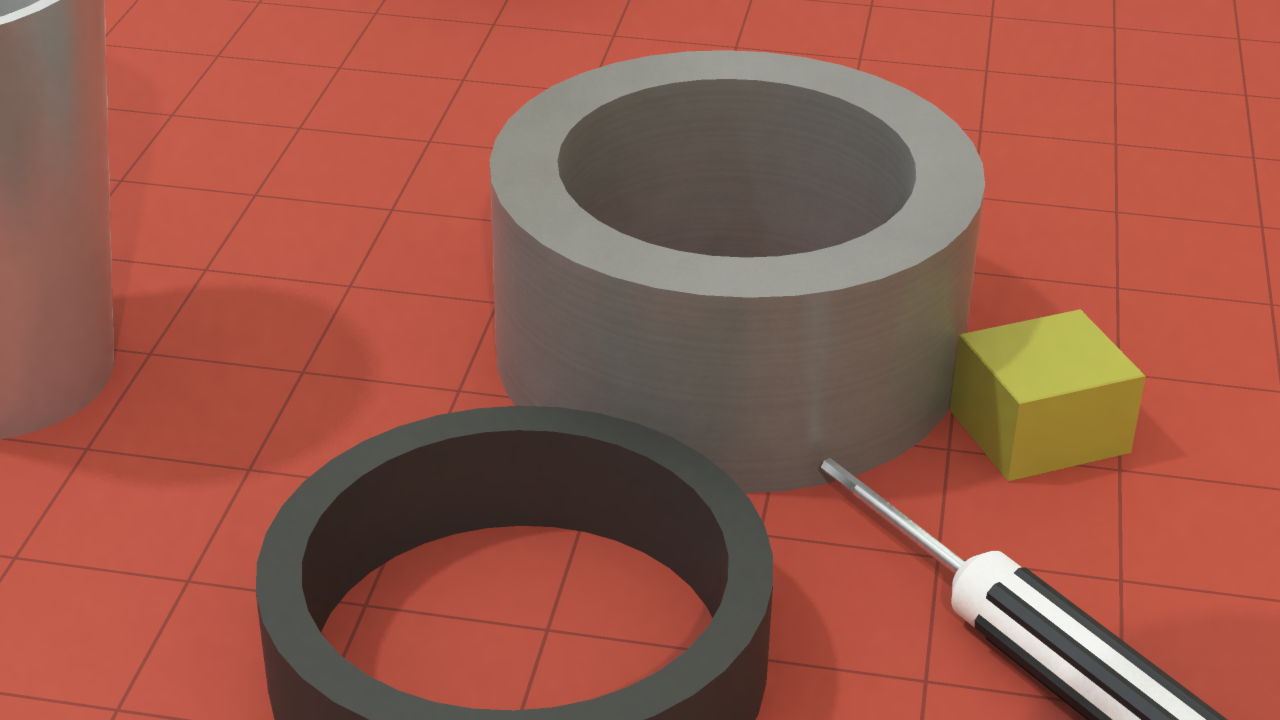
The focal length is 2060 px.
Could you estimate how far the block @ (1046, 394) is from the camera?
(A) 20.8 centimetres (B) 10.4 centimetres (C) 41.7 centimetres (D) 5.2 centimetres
C

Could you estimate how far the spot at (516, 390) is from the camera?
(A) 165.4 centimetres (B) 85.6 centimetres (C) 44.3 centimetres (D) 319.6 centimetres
C

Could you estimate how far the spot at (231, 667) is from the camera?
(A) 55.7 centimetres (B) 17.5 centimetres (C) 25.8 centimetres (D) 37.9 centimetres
D

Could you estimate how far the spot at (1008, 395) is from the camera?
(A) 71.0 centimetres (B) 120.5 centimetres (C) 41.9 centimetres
C

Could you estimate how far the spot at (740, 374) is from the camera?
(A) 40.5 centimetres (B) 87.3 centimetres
A

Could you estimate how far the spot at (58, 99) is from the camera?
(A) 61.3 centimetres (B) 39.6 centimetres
B

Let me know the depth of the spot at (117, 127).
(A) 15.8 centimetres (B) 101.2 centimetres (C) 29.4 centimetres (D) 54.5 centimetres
D

